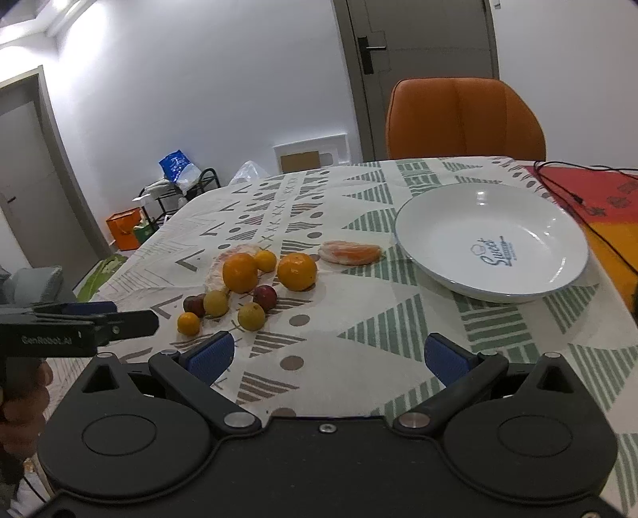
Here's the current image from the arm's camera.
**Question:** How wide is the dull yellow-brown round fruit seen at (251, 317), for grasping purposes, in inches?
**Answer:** 1.0 inches.

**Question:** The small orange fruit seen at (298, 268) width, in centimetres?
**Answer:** 3.9 centimetres.

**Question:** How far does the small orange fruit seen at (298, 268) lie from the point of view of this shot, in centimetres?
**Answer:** 28.2 centimetres.

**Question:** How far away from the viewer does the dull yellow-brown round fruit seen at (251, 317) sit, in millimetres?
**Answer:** 252 millimetres.

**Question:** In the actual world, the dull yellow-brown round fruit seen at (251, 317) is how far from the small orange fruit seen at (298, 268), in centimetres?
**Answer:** 6.5 centimetres.

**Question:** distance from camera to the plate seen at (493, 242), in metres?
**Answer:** 0.289 metres.

